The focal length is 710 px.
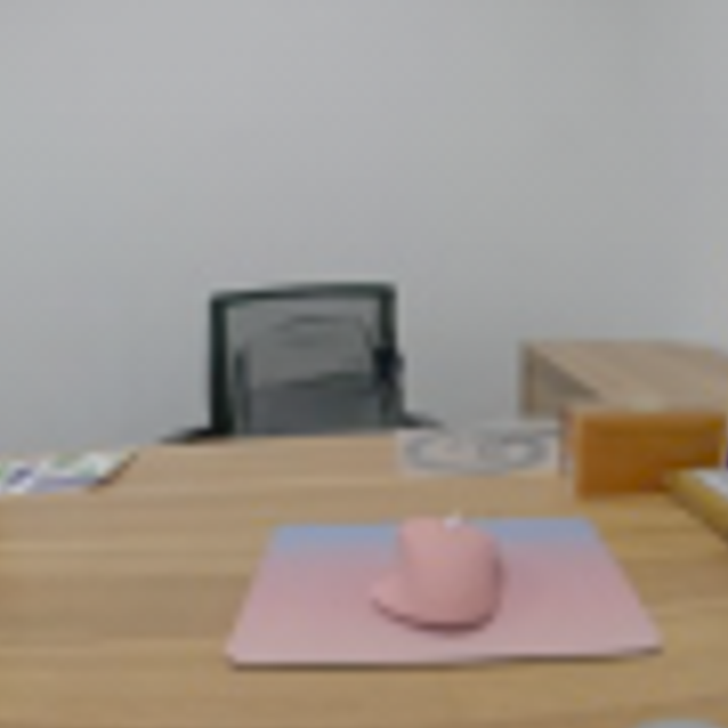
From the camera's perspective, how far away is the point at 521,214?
1.94m

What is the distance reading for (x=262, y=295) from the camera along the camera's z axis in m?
1.61

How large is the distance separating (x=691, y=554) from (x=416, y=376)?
1529 mm

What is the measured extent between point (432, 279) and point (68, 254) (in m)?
1.05

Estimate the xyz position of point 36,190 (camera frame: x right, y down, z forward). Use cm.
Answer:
(-96.2, -55.5, 191.0)

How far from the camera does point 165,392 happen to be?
2.00 metres

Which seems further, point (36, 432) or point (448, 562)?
point (36, 432)

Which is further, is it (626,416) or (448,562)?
(626,416)

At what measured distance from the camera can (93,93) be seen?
1874 mm

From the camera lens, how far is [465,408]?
6.619 feet

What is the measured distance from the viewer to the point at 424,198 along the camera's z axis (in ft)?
6.36

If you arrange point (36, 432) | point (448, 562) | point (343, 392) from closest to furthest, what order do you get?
point (448, 562)
point (343, 392)
point (36, 432)

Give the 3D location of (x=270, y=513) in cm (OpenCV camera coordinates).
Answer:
(-8.3, 13.1, 61.6)

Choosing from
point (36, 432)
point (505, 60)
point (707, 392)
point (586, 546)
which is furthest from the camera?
point (36, 432)

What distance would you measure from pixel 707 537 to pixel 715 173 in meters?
1.29

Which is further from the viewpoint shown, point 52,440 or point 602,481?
point 52,440

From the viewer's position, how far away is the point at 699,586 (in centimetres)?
43.4

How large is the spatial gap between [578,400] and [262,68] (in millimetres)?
1316

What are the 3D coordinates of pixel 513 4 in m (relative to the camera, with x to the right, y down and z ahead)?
(0.420, -1.083, 1.859)

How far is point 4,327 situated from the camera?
6.436 ft

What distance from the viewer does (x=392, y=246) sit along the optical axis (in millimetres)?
1955

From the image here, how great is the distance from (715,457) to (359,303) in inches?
42.37

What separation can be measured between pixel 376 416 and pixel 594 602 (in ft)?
3.24
